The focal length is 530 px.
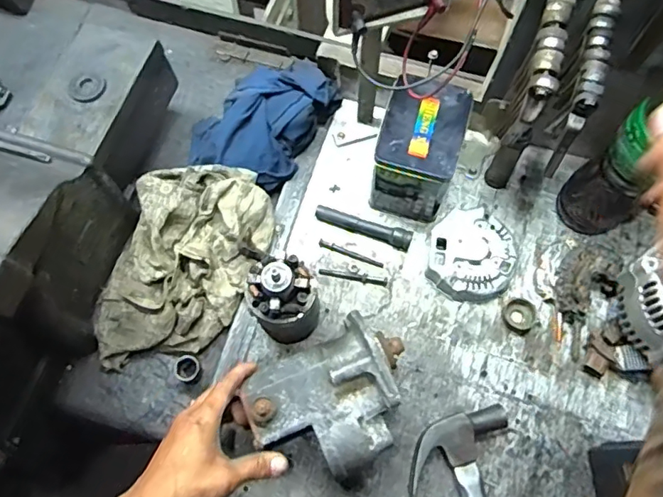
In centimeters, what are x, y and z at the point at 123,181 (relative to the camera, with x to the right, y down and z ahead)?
(-26.9, -8.7, 69.0)

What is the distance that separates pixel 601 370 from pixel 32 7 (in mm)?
1001

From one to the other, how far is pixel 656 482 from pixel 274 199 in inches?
21.75

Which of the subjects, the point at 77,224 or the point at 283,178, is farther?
the point at 283,178

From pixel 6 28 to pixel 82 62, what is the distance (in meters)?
0.335

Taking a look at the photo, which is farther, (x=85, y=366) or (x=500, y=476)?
(x=85, y=366)

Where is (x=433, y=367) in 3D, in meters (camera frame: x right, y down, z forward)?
(0.122, 0.143, 0.643)

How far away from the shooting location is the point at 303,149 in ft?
2.494

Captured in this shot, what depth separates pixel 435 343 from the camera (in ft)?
2.141

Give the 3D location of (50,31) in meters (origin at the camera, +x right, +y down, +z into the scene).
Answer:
(-0.452, -0.349, 0.861)

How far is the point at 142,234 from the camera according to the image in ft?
2.220

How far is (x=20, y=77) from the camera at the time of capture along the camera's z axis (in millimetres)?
822

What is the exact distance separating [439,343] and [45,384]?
476mm

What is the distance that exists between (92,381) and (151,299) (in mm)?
127

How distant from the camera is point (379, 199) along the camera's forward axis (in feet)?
2.344

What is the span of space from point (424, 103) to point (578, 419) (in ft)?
1.349

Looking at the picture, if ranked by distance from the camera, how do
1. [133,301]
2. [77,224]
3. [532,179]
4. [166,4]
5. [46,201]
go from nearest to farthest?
[46,201] < [77,224] < [133,301] < [532,179] < [166,4]

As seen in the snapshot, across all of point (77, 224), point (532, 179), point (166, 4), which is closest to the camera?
point (77, 224)

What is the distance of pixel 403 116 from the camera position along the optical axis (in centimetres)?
62.1

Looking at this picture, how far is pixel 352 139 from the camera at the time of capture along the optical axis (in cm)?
75.4

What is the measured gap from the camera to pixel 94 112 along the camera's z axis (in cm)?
63.1

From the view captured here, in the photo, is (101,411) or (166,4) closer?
(101,411)

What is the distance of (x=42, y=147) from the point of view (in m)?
0.572
